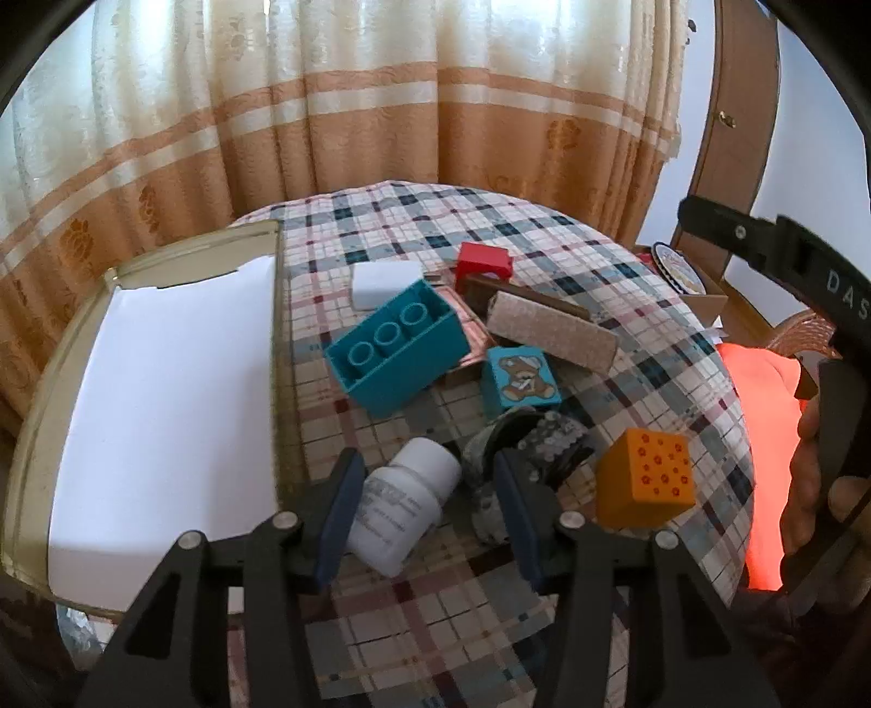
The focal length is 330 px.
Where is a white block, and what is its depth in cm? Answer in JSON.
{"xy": [381, 284], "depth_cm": 22.9}
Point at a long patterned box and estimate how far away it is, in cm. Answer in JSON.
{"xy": [550, 333], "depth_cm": 17.9}
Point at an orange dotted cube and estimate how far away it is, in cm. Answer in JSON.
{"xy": [645, 480], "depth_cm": 11.9}
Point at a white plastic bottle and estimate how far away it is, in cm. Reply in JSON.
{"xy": [406, 510], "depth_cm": 9.7}
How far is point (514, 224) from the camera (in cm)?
33.6
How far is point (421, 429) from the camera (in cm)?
17.9
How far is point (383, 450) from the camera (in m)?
0.170
